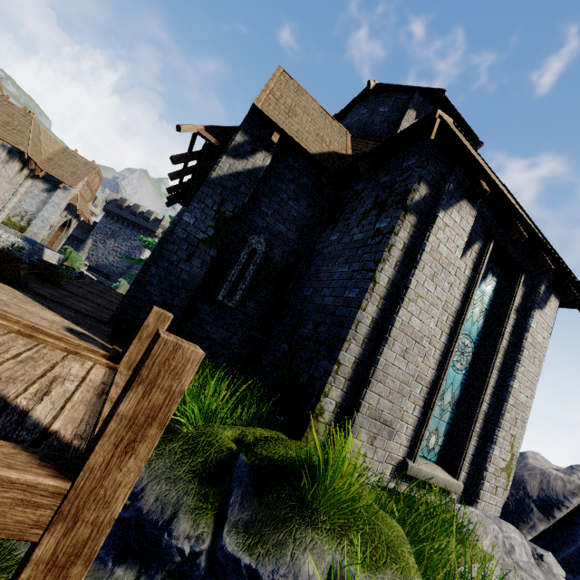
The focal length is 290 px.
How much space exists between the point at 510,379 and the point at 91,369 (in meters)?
8.12

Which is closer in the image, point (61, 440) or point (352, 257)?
point (61, 440)

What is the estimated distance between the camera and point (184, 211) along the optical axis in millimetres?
8180

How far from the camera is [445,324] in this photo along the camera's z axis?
572 centimetres

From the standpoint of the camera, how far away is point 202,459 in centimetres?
309

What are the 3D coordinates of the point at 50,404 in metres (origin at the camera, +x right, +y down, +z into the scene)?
(-2.21, 1.06, 2.67)

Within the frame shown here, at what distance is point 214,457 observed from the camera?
3.13m

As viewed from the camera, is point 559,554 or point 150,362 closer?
point 150,362

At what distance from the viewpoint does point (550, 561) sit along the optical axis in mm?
5207

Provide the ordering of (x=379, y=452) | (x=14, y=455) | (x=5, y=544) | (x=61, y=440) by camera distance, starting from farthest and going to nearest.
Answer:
(x=379, y=452), (x=5, y=544), (x=61, y=440), (x=14, y=455)

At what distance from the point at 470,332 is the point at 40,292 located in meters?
9.70

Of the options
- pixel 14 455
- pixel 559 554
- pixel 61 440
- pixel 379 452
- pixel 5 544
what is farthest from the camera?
pixel 559 554

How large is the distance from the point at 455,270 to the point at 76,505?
20.0 feet

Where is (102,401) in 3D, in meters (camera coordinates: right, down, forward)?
(-2.09, 1.25, 3.24)

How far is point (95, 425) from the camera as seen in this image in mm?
2561

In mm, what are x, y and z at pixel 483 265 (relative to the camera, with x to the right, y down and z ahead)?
(4042, -521, 6059)

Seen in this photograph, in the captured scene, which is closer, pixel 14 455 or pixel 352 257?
pixel 14 455

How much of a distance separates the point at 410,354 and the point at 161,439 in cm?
399

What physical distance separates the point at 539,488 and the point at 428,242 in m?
6.62

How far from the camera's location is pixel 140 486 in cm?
282

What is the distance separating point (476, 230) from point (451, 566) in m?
5.68

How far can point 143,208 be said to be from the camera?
153ft

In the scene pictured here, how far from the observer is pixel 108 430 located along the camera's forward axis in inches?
71.8
